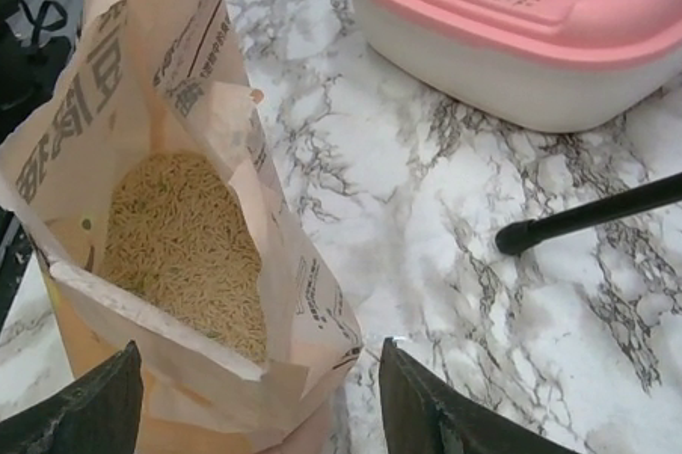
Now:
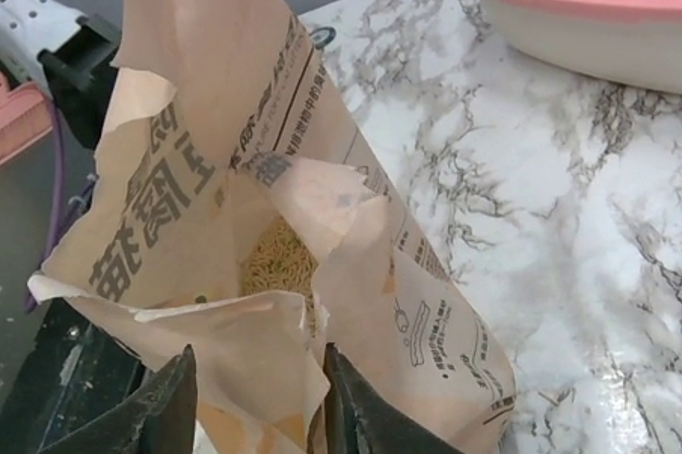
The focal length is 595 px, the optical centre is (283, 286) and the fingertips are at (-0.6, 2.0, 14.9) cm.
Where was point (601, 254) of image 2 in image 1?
[426, 239]
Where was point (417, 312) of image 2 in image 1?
[298, 266]
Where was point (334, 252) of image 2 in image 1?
[253, 194]
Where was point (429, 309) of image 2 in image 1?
[306, 265]
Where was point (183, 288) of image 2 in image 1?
[71, 209]
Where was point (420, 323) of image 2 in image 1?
[300, 276]
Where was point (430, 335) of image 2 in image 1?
[306, 289]
